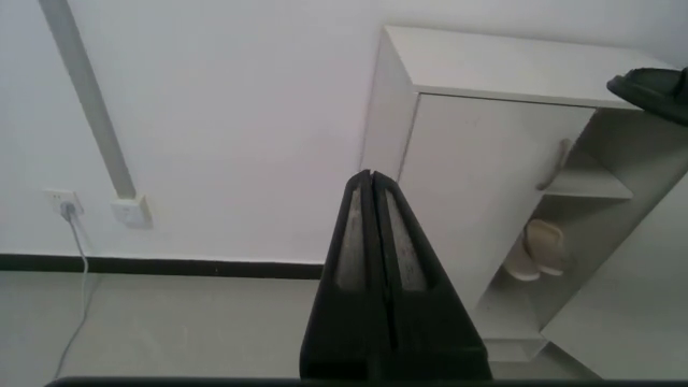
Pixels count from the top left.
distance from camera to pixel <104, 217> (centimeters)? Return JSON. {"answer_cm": 87.9}
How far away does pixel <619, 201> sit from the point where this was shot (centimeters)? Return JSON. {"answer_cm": 67.7}
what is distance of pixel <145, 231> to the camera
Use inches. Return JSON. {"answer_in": 36.0}
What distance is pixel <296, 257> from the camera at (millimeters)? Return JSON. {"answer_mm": 1002}
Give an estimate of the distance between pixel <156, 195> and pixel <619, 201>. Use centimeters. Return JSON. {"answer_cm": 98.7}
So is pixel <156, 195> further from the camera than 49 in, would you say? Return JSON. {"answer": false}
